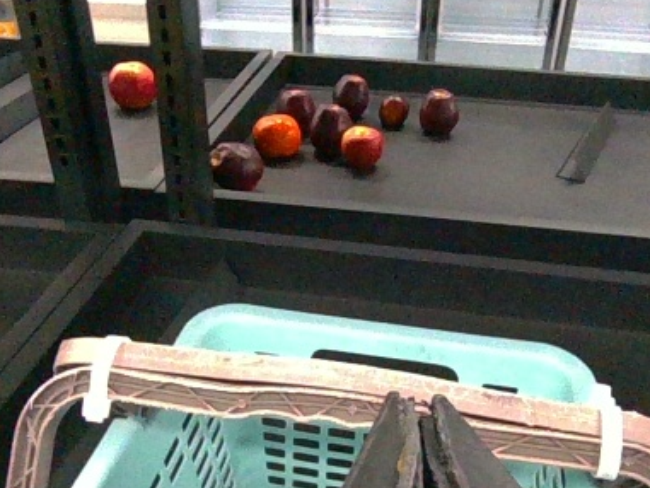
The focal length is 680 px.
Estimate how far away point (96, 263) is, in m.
0.806
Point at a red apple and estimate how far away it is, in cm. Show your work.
Position in the image: (362, 142)
Edges: (362, 125), (362, 171)
Apparent size = 171 − 125 = 46 px
Physical size ≈ 8.7 cm
Distance = focal length × physical size / apparent size = 680 × 8.7 / 46 = 128.6 cm
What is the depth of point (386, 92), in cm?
166.6
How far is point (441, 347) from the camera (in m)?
0.478
